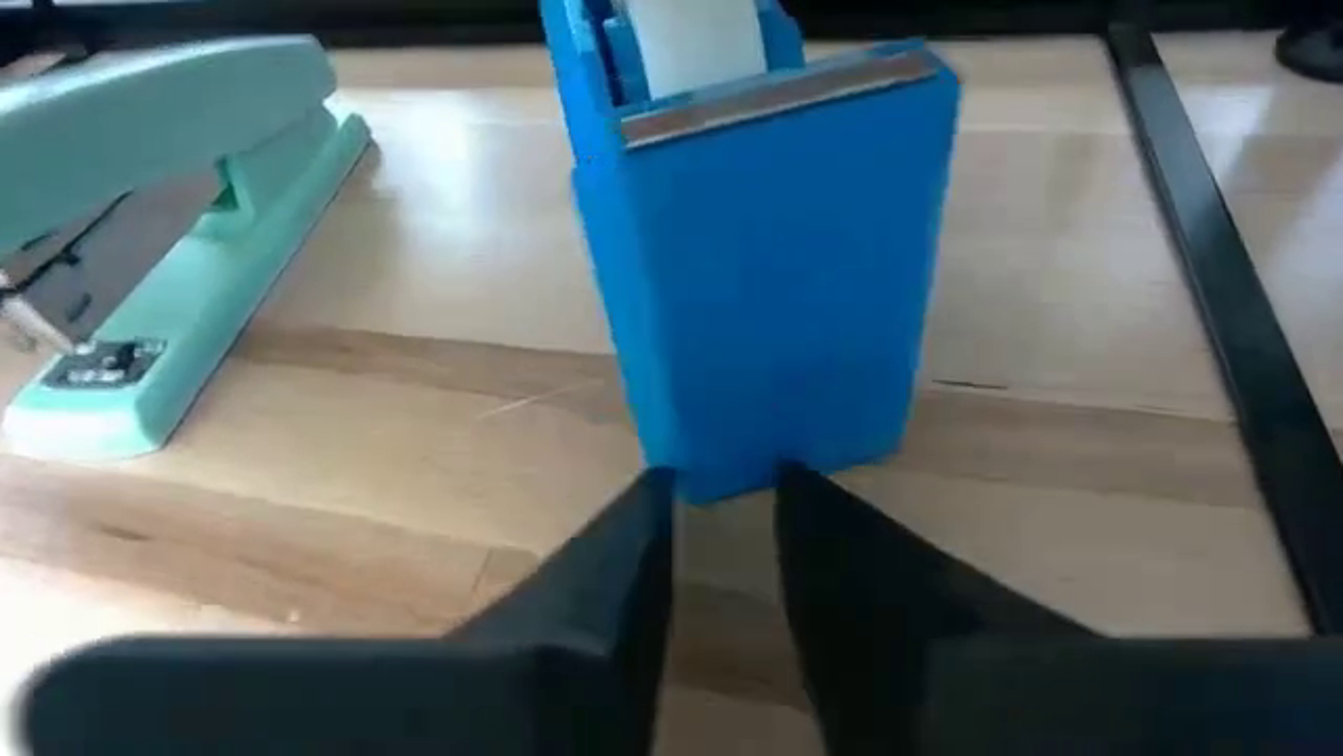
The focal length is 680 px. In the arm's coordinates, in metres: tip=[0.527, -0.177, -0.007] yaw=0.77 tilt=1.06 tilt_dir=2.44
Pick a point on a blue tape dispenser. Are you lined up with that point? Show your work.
Blue tape dispenser: pixel (766, 250)
Where the gripper would land if it went straight down: (736, 493)
Gap right in the image ~ 0.008 m
Gap up in the image ~ 0.010 m
Image right, in the arm's axes = (cos(yaw), sin(yaw)) = (cos(0.77), sin(0.77)) = (0.718, 0.696)
Image up, in the arm's axes = (-sin(yaw), cos(yaw)) = (-0.696, 0.718)
Move = gap right * image right + gap up * image up = 0.008 * (0.718, 0.696) + 0.010 * (-0.696, 0.718) = (-0.001, 0.013) m
Goal = tip + move = (0.527, -0.177) + (-0.001, 0.013) = (0.526, -0.164) m
Length of the move = sqrt((-0.001)**2 + 0.013**2) = 0.013 m
Lined up (within 0.02 m)? 0.013 < 0.02, so yes
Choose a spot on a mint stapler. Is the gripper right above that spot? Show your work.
Mint stapler: pixel (171, 232)
Where the gripper would land if it went straight down: (736, 493)
Gap right in the image ~ -0.118 m
Gap up in the image ~ 0.063 m
Image right, in the arm's axes = (cos(yaw), sin(yaw)) = (cos(0.77), sin(0.77)) = (0.718, 0.696)
Image up, in the arm's axes = (-sin(yaw), cos(yaw)) = (-0.696, 0.718)
Move = gap right * image right + gap up * image up = -0.118 * (0.718, 0.696) + 0.063 * (-0.696, 0.718) = (-0.129, -0.037) m
Goal = tip + move = (0.527, -0.177) + (-0.129, -0.037) = (0.398, -0.214) m
Length of the move = sqrt((-0.129)**2 + (-0.037)**2) = 0.134 m
Lined up (within 0.02 m)? 0.134 >= 0.02, so no
